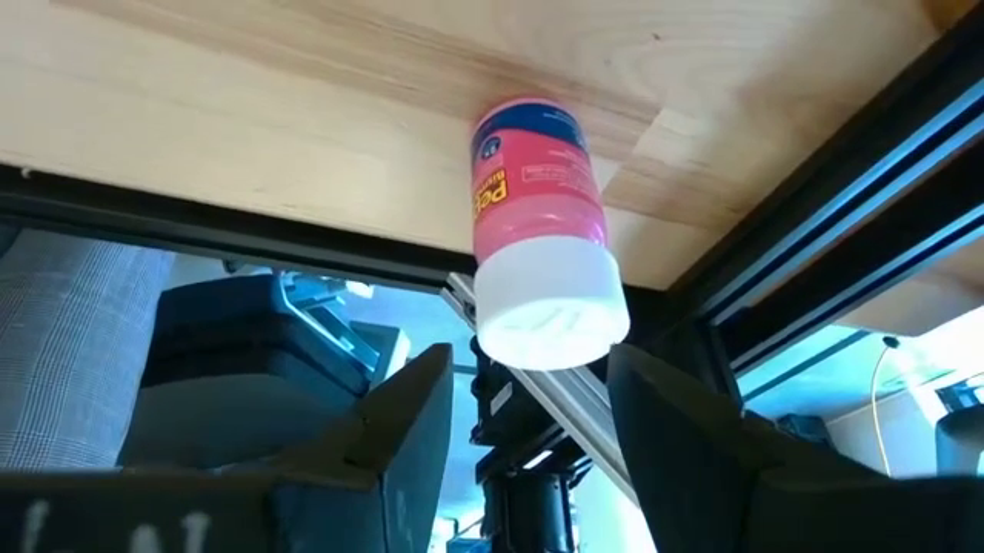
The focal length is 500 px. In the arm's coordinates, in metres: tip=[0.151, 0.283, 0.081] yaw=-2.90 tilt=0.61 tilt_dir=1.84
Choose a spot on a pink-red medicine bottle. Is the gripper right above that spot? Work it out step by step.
Pink-red medicine bottle: pixel (531, 177)
Going straight down, the gripper lands at: (527, 255)
Gap right in the image ≈ 0.003 m
Gap up in the image ≈ 0.001 m
Image right, in the arm's axes = (cos(yaw), sin(yaw)) = (cos(-2.90), sin(-2.90)) = (-0.971, -0.239)
Image up, in the arm's axes = (-sin(yaw), cos(yaw)) = (0.239, -0.971)
Move = gap right × image right + gap up × image up = 0.003 × (-0.971, -0.239) + 0.001 × (0.239, -0.971) = (-0.003, -0.002) m
Goal = tip + move = (0.151, 0.283) + (-0.003, -0.002) = (0.148, 0.281) m
Length of the move = √((-0.003)² + (-0.002)²) = 0.004 m
Lined up (within 0.02 m)? 0.004 < 0.02, so yes
